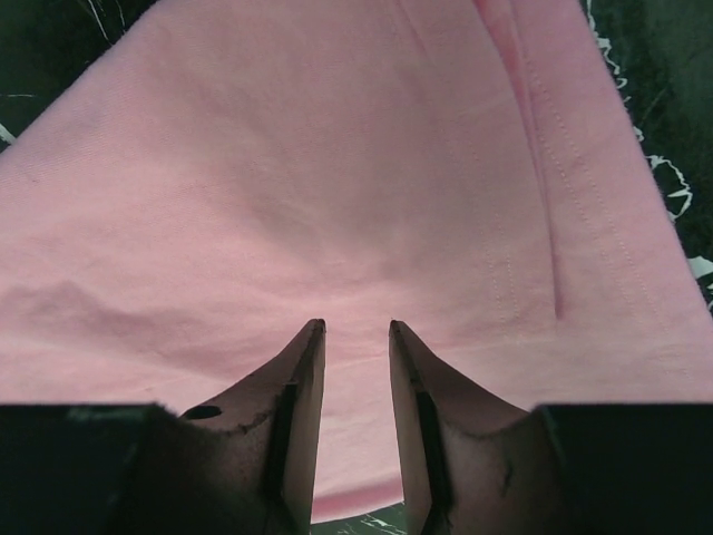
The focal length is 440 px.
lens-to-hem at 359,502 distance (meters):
0.32
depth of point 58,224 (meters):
0.17
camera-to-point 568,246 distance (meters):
0.15
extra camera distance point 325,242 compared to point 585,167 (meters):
0.03
